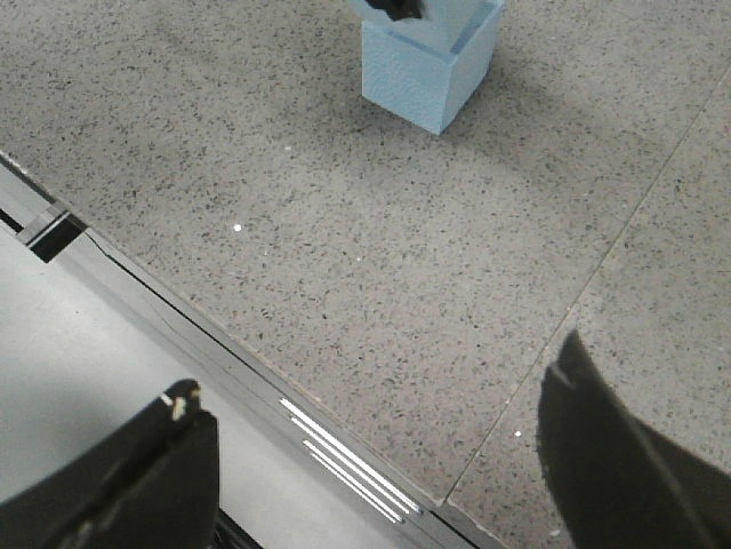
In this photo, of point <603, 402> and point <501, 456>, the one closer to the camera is point <603, 402>.
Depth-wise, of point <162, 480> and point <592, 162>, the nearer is point <162, 480>.
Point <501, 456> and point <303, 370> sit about eleven centimetres from each other.
